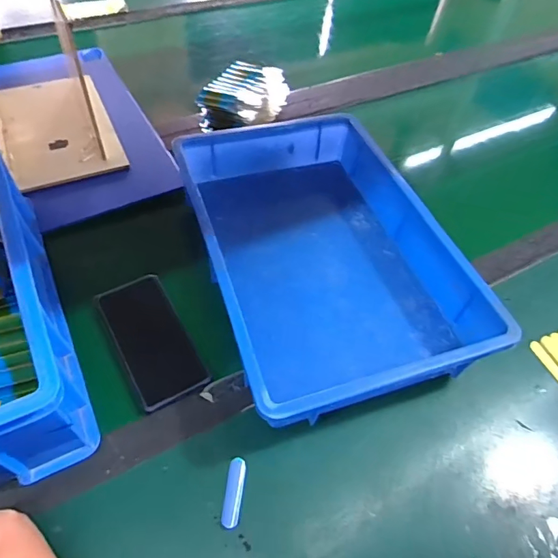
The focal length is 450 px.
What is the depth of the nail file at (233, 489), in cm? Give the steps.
Opposite edges: (239, 457), (228, 530)
Actual size ≈ 7.1 cm
Apparent size = sqrt((239 - 228)^2 + (530 - 457)^2) = 74 px
Distance = focal length * actual size / apparent size = 450 * 7.1 / 74 = 43.2 cm
